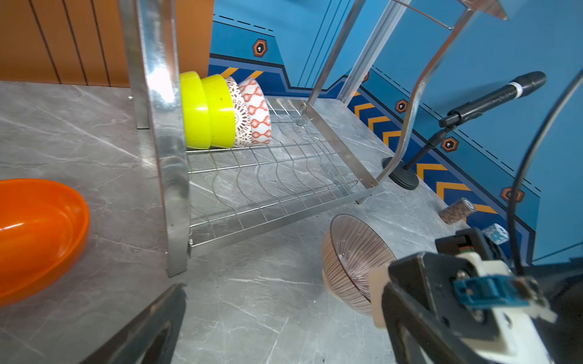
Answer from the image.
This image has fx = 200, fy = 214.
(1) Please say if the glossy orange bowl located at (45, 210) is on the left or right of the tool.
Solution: Left!
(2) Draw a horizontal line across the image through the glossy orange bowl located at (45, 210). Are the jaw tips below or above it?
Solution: Below.
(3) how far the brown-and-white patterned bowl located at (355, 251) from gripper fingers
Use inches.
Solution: approx 8.7 in
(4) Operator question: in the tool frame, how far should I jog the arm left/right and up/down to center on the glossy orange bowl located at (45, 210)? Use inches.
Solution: 9.7 in left, 1.3 in down.
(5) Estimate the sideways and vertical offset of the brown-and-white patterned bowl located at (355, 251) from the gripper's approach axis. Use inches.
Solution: 3.9 in right, 5.0 in down.
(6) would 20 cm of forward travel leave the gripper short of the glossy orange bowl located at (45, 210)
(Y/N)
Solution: N.
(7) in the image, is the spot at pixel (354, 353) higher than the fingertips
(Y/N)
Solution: N.
